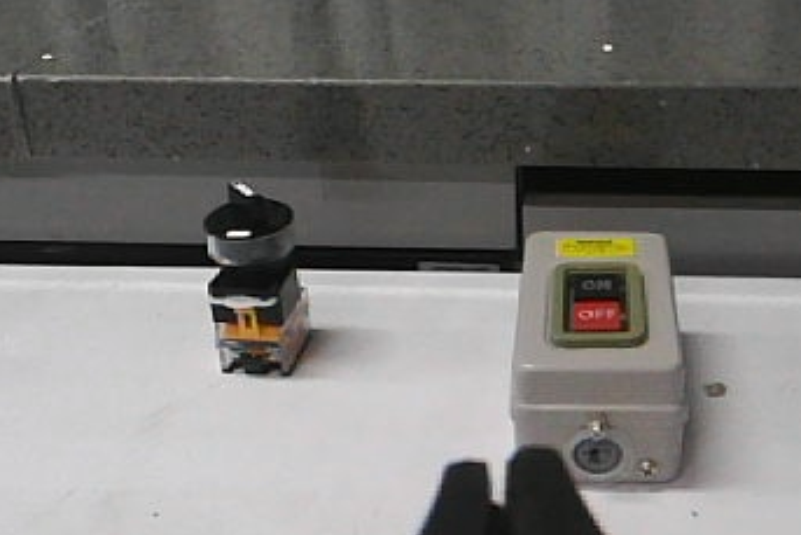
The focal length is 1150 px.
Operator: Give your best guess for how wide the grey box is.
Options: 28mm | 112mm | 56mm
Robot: 56mm
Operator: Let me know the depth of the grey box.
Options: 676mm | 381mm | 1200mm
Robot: 381mm
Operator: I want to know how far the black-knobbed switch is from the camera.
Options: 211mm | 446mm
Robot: 446mm
